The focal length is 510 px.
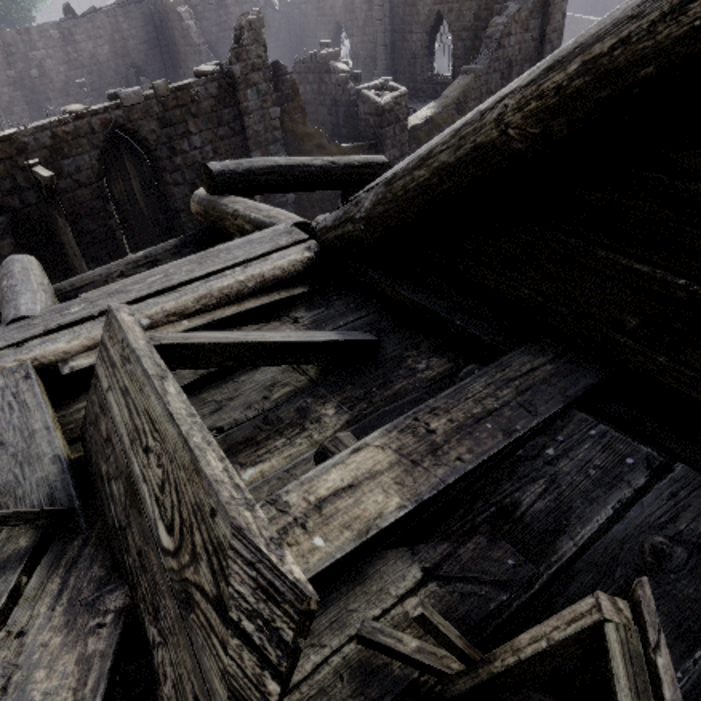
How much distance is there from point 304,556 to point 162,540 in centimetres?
50

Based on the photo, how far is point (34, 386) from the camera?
265 cm

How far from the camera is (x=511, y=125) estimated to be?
80.9 inches

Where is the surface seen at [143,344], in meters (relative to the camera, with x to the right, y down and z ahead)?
(-0.81, -0.02, 1.93)

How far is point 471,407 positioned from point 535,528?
578 millimetres

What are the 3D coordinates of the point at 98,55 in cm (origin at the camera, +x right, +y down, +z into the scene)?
(-1493, -1744, 2832)

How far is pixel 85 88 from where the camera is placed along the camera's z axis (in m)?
26.2

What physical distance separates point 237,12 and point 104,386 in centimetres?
3823

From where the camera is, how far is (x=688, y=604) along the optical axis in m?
1.62

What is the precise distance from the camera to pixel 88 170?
13.4 m

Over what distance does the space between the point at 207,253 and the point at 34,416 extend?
5.95ft

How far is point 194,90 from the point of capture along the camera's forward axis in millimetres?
14327

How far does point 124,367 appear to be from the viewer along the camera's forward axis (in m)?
1.94

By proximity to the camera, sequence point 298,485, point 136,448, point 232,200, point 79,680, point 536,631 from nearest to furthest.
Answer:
point 536,631 → point 79,680 → point 136,448 → point 298,485 → point 232,200

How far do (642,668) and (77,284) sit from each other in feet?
18.6

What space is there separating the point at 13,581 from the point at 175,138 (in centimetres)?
1524

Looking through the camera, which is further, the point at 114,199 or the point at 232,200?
the point at 114,199

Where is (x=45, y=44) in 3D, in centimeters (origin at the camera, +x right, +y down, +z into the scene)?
(-1703, -1709, 2643)

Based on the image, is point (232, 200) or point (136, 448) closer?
point (136, 448)

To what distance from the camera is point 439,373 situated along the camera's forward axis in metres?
2.85

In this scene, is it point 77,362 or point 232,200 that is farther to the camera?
point 232,200

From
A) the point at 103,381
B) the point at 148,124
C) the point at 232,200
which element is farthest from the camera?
the point at 148,124

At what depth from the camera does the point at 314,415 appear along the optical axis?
2.65 m
